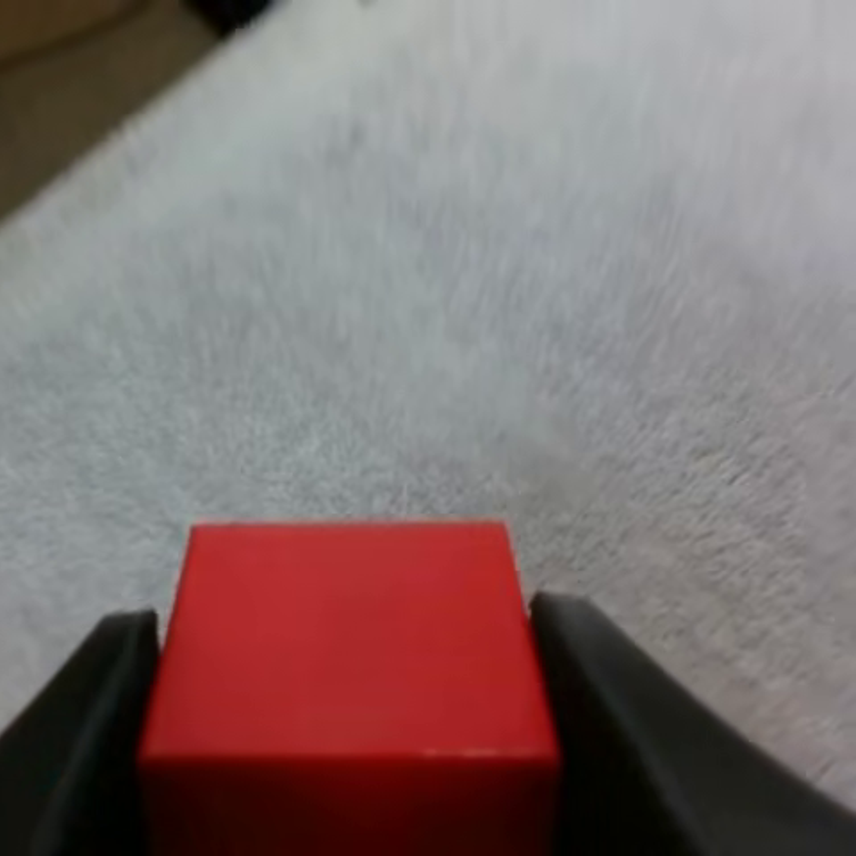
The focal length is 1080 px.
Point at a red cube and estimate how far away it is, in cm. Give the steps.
Location: (350, 699)
Opposite edges: (156, 689), (543, 689)
Size in pixels = 543 − 156 = 387 px
True size ≈ 3.9 cm
Distance = focal length × true size ÷ size in pixels = 1080 × 3.9 ÷ 387 = 10.9 cm
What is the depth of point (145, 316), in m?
0.397
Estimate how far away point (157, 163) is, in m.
0.422
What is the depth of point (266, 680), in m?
0.111
